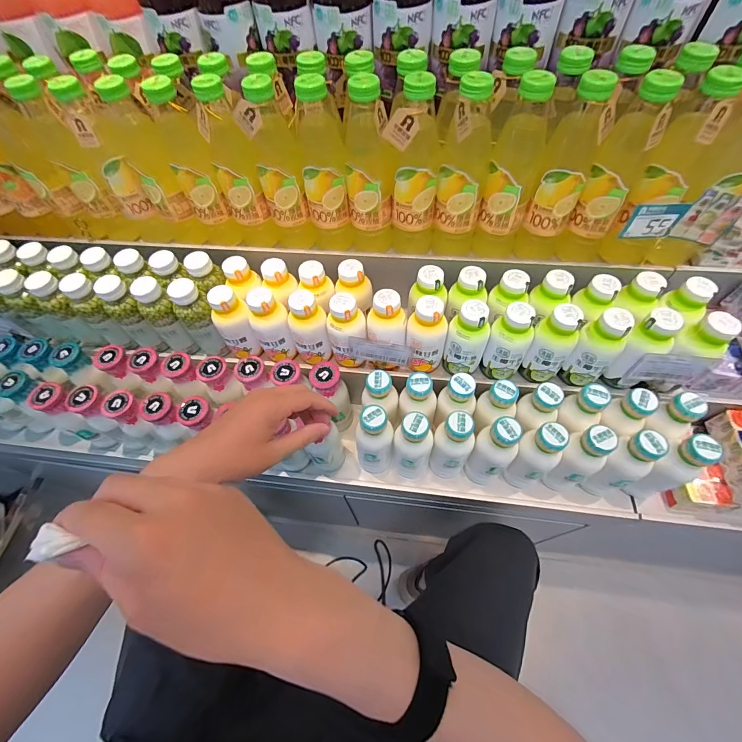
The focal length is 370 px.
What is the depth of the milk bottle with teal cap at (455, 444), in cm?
59.0
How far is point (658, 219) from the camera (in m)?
0.511
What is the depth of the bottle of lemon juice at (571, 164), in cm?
51.7
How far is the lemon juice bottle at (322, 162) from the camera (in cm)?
55.4
